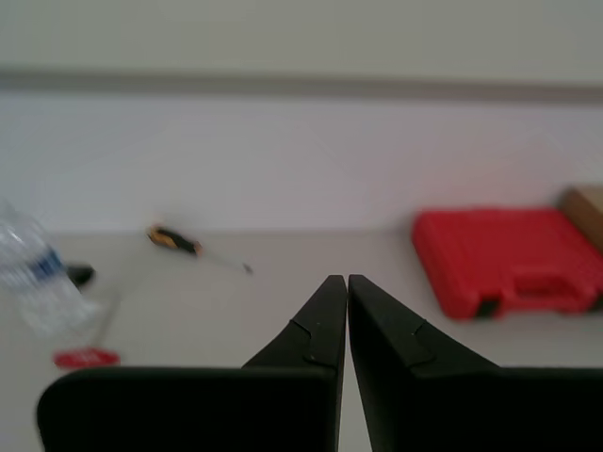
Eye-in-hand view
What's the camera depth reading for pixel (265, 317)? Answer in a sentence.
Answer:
Measured from the camera, pixel (265, 317) is 476 millimeters away.
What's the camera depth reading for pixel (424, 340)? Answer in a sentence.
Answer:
Measured from the camera, pixel (424, 340) is 65 millimeters away.
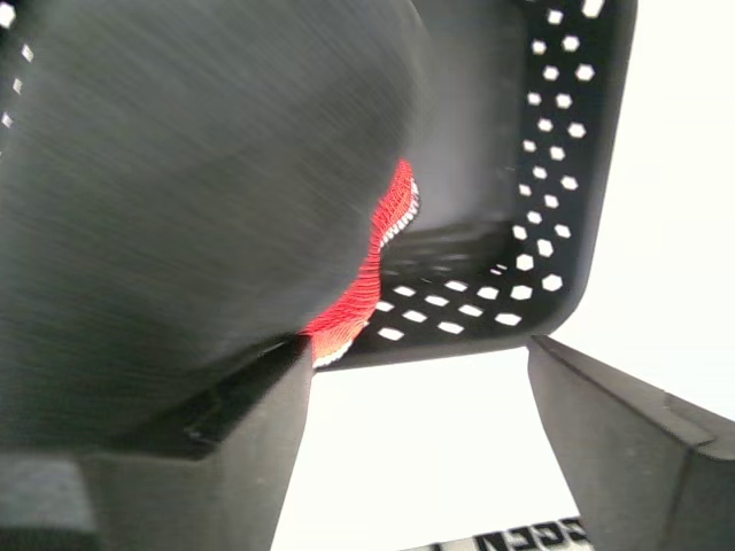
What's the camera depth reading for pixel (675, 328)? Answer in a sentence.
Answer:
Measured from the camera, pixel (675, 328) is 254 millimeters away.
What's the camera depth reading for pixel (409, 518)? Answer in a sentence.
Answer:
Measured from the camera, pixel (409, 518) is 274 millimeters away.
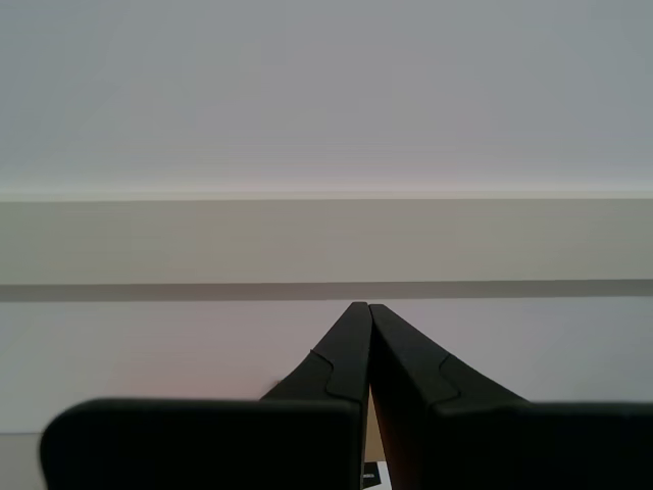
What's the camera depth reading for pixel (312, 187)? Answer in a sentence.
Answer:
Measured from the camera, pixel (312, 187) is 236 millimeters away.
